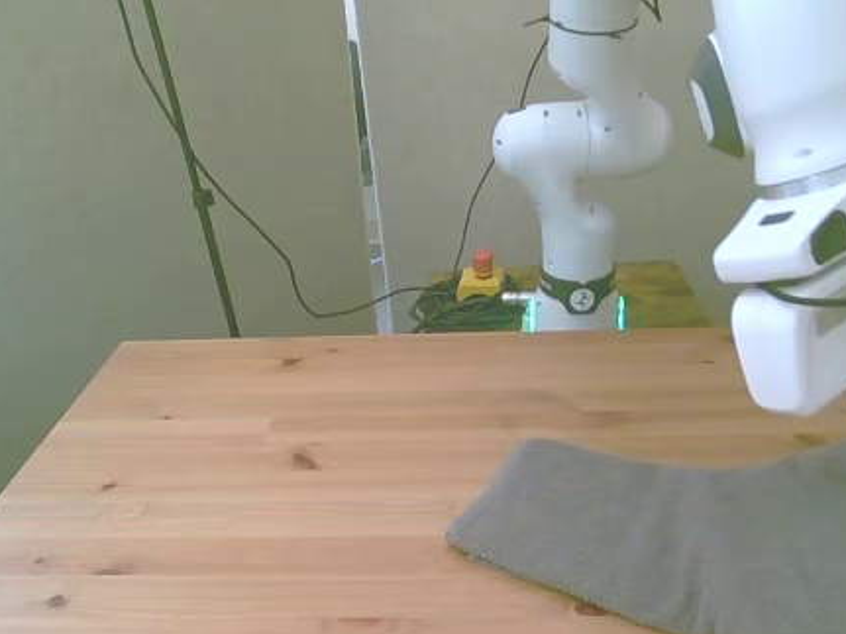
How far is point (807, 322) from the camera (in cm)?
43.2
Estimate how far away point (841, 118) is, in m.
0.415
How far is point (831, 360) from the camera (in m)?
0.443
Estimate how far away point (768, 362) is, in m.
0.438
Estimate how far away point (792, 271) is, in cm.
41.2
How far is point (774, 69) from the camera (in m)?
0.416
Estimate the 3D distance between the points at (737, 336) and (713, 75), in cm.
16.6
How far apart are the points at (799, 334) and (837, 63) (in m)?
0.142
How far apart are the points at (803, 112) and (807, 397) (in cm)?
15.6
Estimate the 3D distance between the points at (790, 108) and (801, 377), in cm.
14.7
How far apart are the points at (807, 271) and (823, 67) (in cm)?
10.7
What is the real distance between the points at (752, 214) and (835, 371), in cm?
10.5
